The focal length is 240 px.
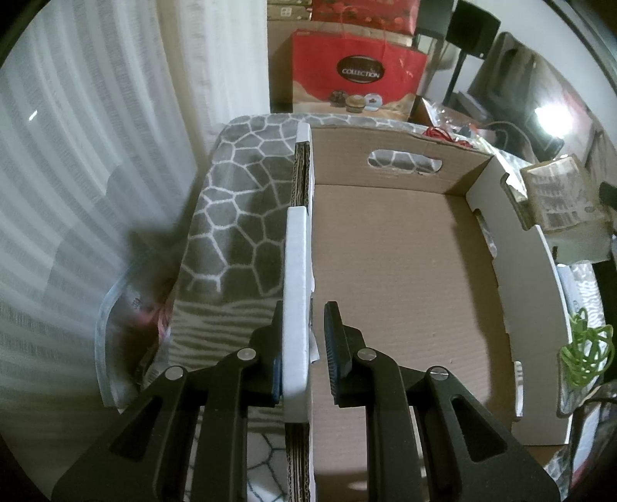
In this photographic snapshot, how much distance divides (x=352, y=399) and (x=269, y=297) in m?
0.09

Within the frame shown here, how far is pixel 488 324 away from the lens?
133 millimetres

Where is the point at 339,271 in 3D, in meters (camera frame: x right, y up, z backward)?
(0.018, -0.033, -0.154)

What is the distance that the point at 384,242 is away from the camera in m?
0.17

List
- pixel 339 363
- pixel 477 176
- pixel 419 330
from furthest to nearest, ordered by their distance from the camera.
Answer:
pixel 477 176 → pixel 419 330 → pixel 339 363

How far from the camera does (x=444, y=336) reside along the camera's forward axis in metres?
0.13

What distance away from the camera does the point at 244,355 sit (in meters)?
0.07

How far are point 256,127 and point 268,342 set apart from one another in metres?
0.20

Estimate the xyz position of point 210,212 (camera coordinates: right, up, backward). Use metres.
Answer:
(-0.081, 0.009, -0.172)

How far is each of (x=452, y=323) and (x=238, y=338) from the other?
0.487ft

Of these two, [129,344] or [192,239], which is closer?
[192,239]

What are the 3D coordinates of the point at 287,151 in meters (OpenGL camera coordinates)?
(-0.023, 0.066, -0.205)

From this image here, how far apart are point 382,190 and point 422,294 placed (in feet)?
0.31

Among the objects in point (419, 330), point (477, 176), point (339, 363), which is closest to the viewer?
point (339, 363)

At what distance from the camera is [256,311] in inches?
5.47

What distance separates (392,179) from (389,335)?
128mm

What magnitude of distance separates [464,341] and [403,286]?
68 mm

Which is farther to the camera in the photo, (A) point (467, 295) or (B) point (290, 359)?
(A) point (467, 295)

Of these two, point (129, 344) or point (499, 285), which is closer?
point (499, 285)

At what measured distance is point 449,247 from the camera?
0.561ft

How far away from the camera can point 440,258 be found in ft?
0.54

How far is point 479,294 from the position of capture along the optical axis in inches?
5.82

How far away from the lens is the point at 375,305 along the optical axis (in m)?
0.14
